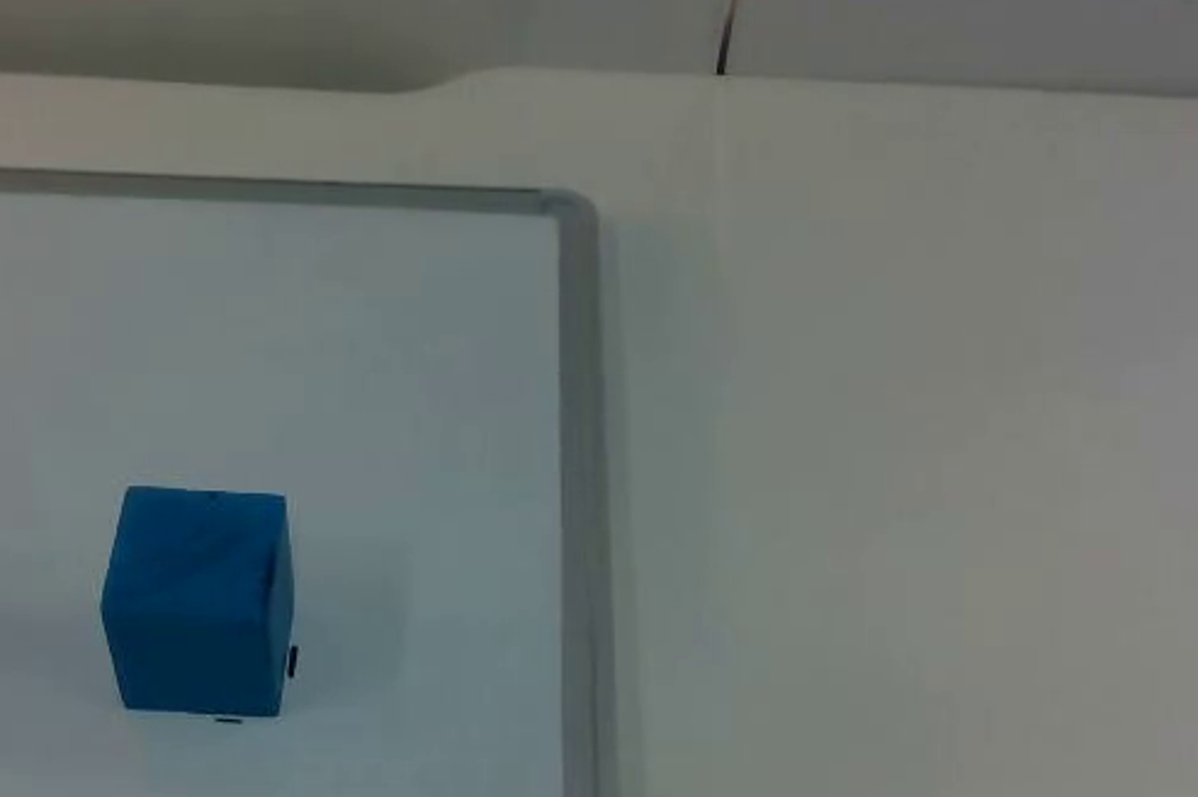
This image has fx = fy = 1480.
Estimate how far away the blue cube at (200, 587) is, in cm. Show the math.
Actual size ≈ 6.8 cm
Edge pixels: (193, 713), (206, 493)
Apparent size = sqrt((206 - 193)^2 + (713 - 493)^2) = 220 px
Distance from the camera = focal length * actual size / apparent size = 1480 * 6.8 / 220 = 45.7 cm
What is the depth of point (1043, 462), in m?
0.541
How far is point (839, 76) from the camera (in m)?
0.708
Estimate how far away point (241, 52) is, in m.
0.729
